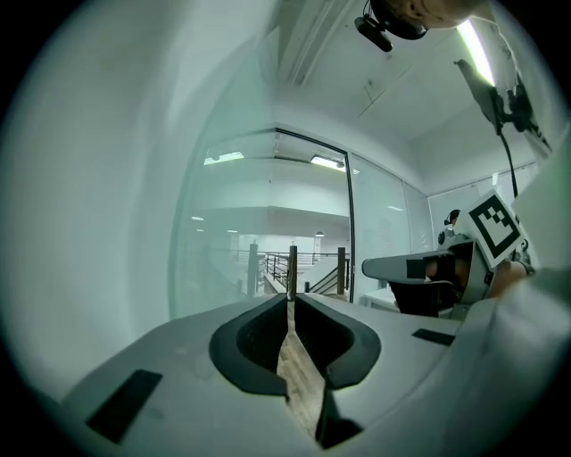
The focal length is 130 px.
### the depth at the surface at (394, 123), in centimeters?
184.8

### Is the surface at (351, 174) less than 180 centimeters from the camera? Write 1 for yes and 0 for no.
1

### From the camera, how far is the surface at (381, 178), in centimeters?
154.2

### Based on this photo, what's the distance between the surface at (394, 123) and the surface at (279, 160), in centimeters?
262.2

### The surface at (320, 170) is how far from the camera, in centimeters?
325.1

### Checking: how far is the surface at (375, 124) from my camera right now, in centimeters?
177.3

